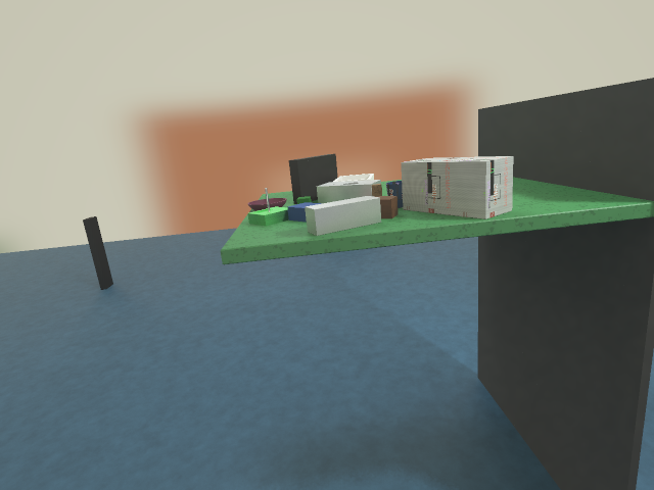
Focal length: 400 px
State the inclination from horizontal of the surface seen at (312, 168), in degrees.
~90°.
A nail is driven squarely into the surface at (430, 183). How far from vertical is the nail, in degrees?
~90°.
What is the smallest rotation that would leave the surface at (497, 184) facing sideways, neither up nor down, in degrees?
~0°.
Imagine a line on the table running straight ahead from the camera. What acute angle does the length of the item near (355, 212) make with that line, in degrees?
~65°.
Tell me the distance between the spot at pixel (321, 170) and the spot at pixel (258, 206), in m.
~0.258 m.
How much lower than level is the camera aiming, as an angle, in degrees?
~15°.
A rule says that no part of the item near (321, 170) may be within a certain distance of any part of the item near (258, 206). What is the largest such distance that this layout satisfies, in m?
~0.032 m.
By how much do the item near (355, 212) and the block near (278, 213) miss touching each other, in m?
~0.143 m.
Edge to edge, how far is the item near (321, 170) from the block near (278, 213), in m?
~0.171 m.
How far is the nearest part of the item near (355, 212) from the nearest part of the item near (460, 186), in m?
~0.112 m.
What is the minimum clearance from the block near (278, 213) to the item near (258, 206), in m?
~0.075 m.
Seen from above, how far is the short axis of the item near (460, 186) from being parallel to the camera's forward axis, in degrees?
~54°.
